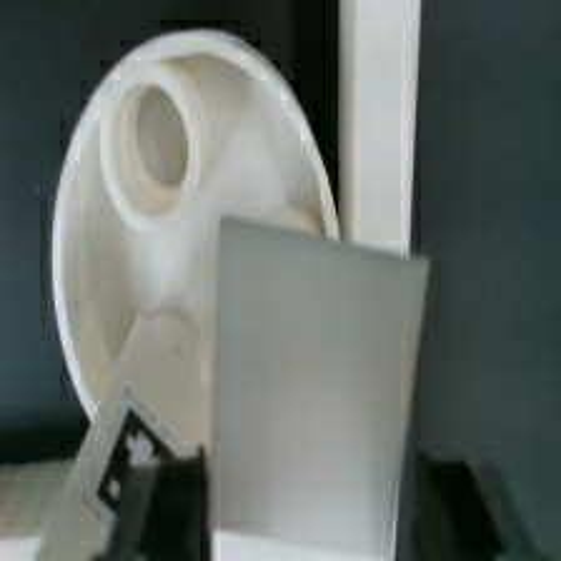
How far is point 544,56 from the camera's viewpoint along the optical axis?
0.156 meters

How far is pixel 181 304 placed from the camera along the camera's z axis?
0.162 m

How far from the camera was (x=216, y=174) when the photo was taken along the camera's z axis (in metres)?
0.153

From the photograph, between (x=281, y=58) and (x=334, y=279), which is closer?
(x=334, y=279)

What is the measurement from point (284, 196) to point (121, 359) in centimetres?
6.7

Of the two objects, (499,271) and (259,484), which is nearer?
(259,484)

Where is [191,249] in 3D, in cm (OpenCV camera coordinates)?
(-3.7, -0.6, 15.8)

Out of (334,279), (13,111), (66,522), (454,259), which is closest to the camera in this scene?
(334,279)

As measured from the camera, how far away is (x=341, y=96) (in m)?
0.143

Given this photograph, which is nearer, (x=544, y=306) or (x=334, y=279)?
(x=334, y=279)

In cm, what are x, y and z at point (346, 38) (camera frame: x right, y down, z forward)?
(2.1, -4.4, 13.1)

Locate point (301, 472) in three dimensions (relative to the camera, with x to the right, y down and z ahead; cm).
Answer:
(0.3, 2.1, 7.5)

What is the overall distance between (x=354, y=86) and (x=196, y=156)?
0.054 m

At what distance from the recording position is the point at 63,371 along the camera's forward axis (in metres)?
0.174

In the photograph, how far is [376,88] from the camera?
125 mm

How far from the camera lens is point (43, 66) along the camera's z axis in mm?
148

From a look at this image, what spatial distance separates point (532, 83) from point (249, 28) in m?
0.113

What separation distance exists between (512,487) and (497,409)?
2.9 cm

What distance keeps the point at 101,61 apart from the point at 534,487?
0.226 metres

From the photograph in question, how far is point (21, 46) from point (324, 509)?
0.146m

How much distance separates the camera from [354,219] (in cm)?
13.4

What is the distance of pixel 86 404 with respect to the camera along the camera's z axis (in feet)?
0.478

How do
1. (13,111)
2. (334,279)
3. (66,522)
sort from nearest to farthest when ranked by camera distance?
(334,279) < (66,522) < (13,111)
